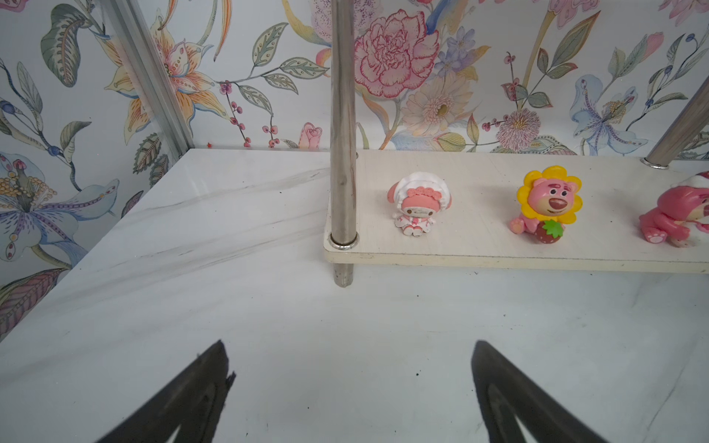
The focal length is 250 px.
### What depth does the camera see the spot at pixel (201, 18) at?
422 millimetres

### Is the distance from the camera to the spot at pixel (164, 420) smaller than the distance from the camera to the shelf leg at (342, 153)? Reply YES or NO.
YES

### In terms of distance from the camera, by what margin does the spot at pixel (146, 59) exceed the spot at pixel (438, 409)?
230 millimetres

